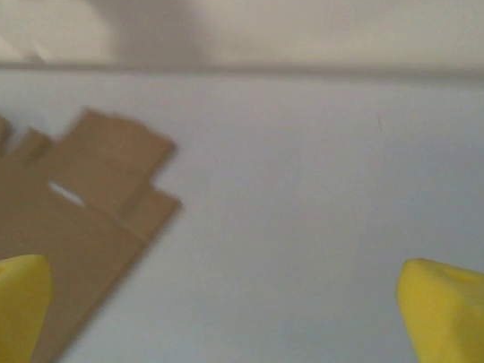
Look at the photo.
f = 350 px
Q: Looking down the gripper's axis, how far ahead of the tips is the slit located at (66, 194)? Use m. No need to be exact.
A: The slit located at (66, 194): 0.24 m.
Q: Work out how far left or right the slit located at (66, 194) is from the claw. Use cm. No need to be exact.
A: Roughly 16 cm to the left for the slit located at (66, 194).
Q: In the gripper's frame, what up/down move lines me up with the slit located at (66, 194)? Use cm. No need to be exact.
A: The up/down move of the end effector in its own frame that lines it up with the slit located at (66, 194) is 14 cm down.
